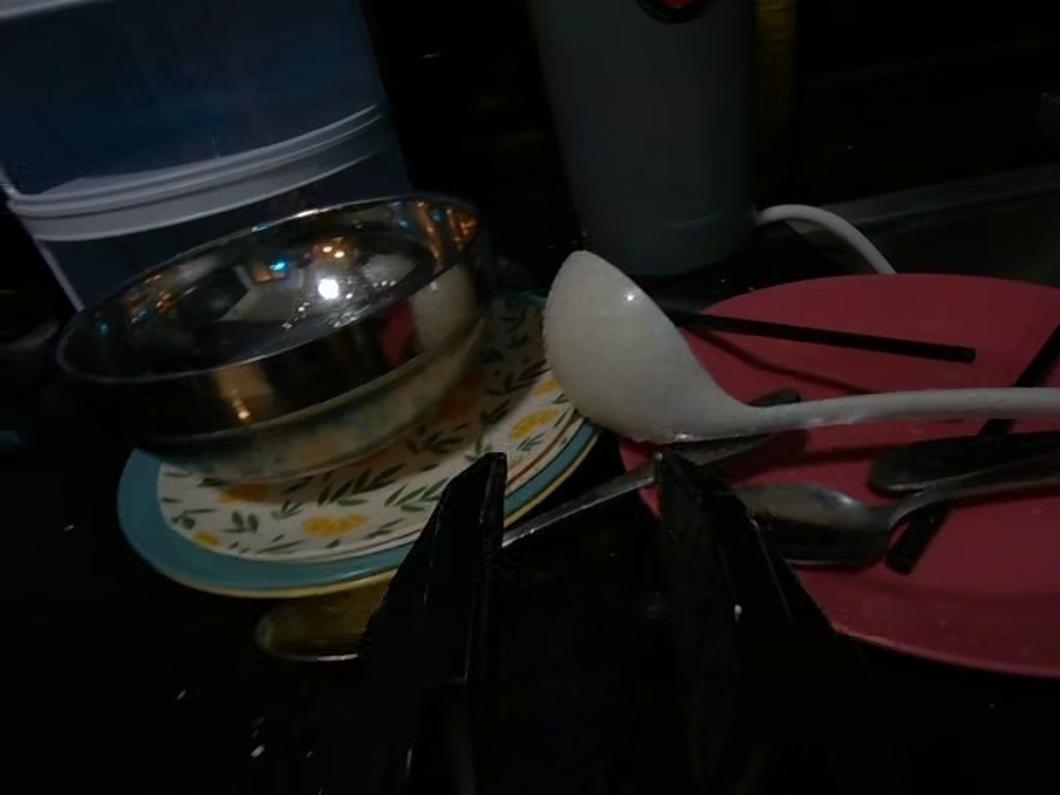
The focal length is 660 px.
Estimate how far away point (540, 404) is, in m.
0.27
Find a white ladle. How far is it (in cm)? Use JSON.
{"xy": [626, 368], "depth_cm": 21.3}
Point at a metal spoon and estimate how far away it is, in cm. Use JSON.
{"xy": [822, 525], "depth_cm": 20.5}
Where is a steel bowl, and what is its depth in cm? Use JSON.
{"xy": [226, 332], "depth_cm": 28.6}
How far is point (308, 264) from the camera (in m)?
0.31
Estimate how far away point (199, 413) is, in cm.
21.5
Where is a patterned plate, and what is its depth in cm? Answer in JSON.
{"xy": [358, 509], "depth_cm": 24.5}
